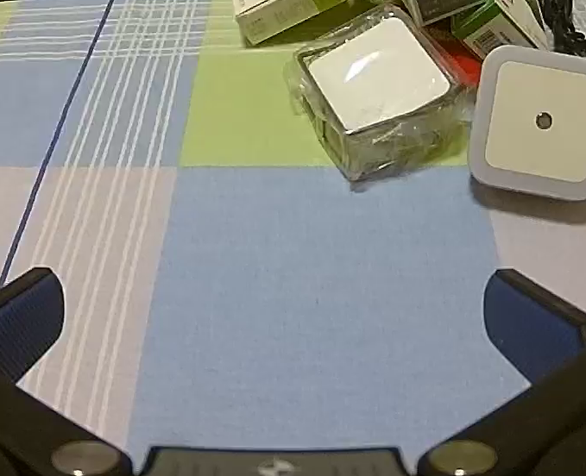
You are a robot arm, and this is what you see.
Distance from camera: which is greater, pixel 314,474 or pixel 330,77?
pixel 330,77
Does the gap between the lens and pixel 319,21 exceed 60cm? (yes/no)
no
Estimate the camera's range to pixel 416,232. I need it in cm. Leave out the unit.
27.1
Not the pixel distance, the real one: how far is pixel 314,474 from pixel 330,77? I need it in cm. Leave out the unit.
25.1
What distance separates pixel 241,435 from pixel 507,36? I need it in cm. Leave out the unit.
22.3
Compute the depth of pixel 560,142 in camera coordinates. I need it in cm. Leave out the unit.
25.5
Is pixel 241,435 out past 10cm from the camera? (yes/no)
yes
Please give distance of pixel 560,142 from pixel 416,232. I need it in cm. Leave out the unit.
7.3
